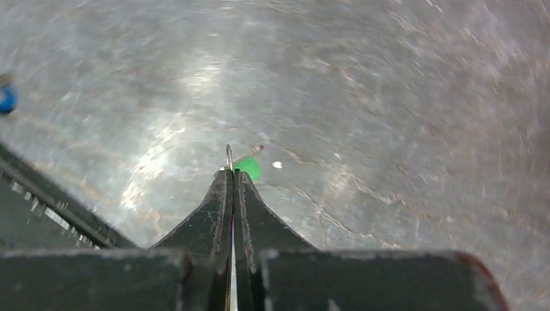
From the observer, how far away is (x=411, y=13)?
338 mm

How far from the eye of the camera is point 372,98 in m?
0.349

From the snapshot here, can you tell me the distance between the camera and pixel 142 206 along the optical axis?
38.0 cm

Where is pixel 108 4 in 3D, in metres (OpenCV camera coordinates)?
(-0.166, -0.151, 0.360)

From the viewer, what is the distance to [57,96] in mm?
375

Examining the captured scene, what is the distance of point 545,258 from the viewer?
1.153 feet

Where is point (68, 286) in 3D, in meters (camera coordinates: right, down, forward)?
(-0.018, 0.011, 0.032)

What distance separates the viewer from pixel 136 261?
0.110 ft

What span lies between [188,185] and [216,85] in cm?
10.2

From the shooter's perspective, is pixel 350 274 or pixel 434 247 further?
pixel 434 247

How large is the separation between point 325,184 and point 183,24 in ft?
0.664

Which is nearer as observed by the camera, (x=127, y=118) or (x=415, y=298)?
(x=415, y=298)

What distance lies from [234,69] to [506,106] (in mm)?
236

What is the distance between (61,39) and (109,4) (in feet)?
0.207

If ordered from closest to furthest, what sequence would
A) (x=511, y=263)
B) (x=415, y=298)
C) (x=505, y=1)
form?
(x=415, y=298) < (x=505, y=1) < (x=511, y=263)

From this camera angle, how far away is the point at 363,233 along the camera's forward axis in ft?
1.191

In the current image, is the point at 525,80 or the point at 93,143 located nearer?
the point at 525,80

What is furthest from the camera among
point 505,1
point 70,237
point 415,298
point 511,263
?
point 70,237

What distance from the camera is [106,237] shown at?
15.35 inches

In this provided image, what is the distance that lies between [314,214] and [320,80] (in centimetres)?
12.3

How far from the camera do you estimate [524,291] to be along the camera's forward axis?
356mm

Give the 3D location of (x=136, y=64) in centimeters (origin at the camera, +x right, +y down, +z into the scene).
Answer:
(-13.7, -9.0, 36.4)

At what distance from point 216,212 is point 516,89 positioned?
12.96 inches
